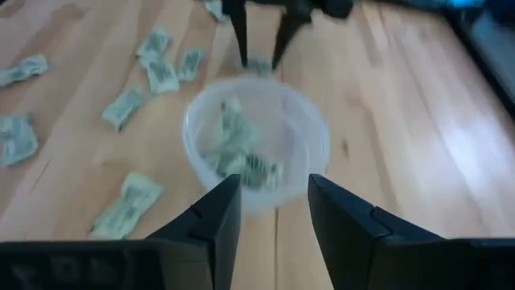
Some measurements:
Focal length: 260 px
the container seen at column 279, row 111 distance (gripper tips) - 12.9 cm
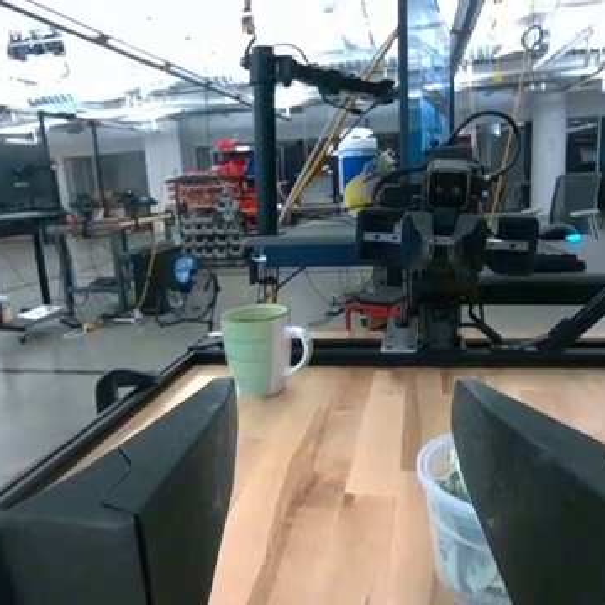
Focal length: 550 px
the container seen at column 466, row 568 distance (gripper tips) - 25.5 cm
